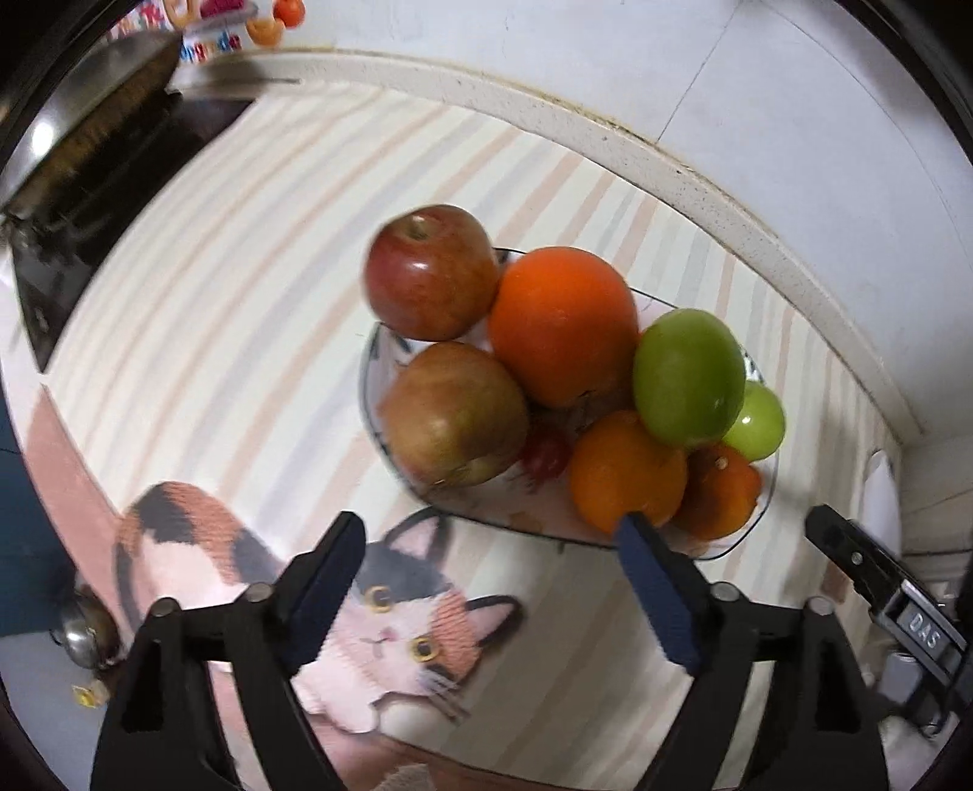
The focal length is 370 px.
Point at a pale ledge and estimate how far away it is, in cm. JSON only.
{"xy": [700, 183], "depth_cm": 24.3}
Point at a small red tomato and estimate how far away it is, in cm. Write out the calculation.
Pixel: (546, 454)
Edge pixels: (533, 487), (556, 425)
Span in the image = sqrt((556 - 533)^2 + (487 - 425)^2) = 66 px
Real span: about 3.6 cm
Distance from the camera = focal length * real span / span in the image = 370 * 3.6 / 66 = 20.2 cm
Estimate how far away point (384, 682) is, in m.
0.171
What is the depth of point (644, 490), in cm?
15.8
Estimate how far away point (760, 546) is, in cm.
22.0
